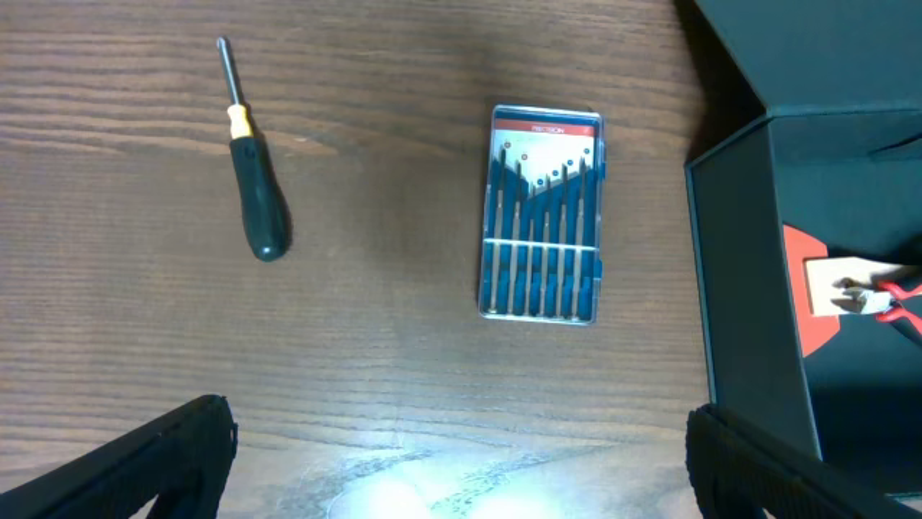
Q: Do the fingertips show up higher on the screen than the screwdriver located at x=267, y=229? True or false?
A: false
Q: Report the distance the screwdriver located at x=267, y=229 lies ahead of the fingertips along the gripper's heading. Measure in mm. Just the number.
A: 180
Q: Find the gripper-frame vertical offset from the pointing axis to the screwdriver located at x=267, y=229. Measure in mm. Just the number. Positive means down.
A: 31
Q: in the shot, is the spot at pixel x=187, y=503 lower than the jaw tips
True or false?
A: true
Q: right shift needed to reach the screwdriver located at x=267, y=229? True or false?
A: false
